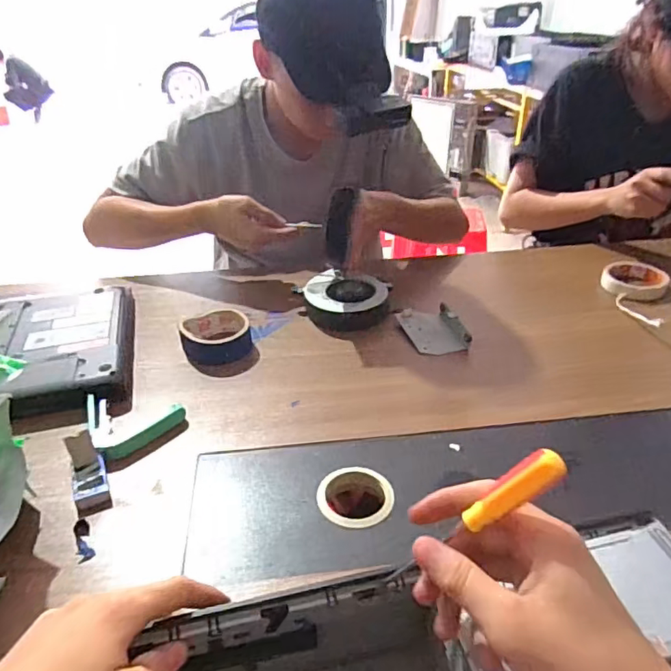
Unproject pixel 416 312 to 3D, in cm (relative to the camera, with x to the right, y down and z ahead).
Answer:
(11.3, -3.2, 75.7)

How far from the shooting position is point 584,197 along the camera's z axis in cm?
99.2

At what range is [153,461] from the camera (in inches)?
21.13

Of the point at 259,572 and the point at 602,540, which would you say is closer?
the point at 602,540

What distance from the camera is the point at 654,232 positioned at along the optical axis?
41.76 inches

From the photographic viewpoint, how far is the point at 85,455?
522 millimetres

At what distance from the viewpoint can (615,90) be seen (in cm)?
104.4

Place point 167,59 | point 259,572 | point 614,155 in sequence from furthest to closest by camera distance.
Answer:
1. point 614,155
2. point 167,59
3. point 259,572

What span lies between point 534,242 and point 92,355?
0.975 m

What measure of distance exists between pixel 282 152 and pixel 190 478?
64.8 centimetres

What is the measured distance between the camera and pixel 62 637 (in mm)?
249

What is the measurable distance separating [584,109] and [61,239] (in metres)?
1.045

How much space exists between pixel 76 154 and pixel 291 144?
1.214 ft

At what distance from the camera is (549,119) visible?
3.816ft

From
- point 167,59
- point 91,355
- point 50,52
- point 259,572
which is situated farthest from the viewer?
point 167,59

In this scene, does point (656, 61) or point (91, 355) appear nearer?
point (91, 355)

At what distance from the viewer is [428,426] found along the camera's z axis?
612mm

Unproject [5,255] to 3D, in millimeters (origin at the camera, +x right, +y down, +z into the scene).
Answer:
(-552, -133, 910)

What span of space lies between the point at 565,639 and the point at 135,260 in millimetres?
1017

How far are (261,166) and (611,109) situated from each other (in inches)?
27.23

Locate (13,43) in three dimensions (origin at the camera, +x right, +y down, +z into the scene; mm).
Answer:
(-482, -437, 813)

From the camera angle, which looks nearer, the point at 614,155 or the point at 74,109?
the point at 74,109

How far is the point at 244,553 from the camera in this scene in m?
0.457
